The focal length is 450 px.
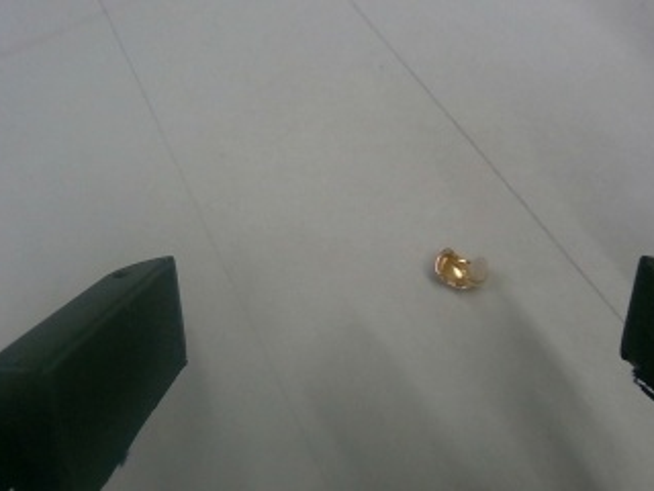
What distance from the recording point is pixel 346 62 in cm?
17.0

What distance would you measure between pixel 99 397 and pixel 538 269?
0.115m

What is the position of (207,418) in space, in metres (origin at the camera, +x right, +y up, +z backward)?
(-0.033, -0.047, -0.125)

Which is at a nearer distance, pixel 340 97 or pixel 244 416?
pixel 244 416

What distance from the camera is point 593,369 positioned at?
11.5 cm

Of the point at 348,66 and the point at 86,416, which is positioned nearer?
the point at 86,416

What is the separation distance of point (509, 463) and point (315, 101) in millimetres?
132

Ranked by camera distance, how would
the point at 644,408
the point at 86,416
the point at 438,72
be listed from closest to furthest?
1. the point at 86,416
2. the point at 644,408
3. the point at 438,72

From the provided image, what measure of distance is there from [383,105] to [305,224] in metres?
0.054

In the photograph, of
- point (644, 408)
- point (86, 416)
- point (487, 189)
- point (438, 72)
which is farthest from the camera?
point (438, 72)

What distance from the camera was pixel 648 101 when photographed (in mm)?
146

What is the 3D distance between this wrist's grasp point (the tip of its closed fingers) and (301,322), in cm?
3.6

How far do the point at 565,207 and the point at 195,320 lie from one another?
0.391 feet

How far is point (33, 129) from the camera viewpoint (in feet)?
0.580

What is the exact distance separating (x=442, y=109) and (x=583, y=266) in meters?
0.071

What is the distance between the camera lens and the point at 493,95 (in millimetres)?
155

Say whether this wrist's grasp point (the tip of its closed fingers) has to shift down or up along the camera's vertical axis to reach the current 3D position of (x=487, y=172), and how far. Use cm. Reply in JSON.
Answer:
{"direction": "up", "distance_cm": 3.0}

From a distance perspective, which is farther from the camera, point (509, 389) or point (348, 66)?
point (348, 66)

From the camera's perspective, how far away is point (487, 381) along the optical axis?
0.386 feet

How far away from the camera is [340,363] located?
125 millimetres

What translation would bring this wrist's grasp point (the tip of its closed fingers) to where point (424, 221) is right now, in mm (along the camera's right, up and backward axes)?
(13, 14, -28)

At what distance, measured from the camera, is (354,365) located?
124 millimetres

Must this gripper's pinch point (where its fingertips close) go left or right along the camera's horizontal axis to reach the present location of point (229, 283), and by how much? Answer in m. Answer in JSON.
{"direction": "left", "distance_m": 0.047}

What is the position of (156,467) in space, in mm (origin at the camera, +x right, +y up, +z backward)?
(-45, -59, -122)

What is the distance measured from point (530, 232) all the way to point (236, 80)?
0.121 metres

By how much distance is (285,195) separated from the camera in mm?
150

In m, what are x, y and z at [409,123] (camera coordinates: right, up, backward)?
(0.029, 0.043, -0.155)
